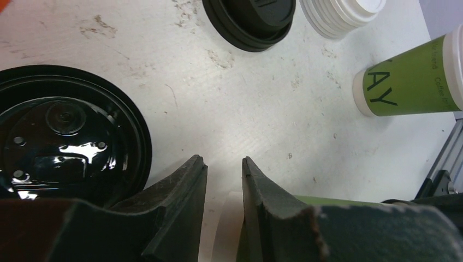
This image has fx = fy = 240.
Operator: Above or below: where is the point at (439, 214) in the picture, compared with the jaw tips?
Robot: Below.
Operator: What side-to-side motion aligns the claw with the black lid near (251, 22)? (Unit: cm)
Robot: Right 2.1 centimeters.
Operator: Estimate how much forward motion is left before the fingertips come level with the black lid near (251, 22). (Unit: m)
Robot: ~0.107 meters.
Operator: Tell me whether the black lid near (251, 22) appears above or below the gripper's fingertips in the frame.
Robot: Above.
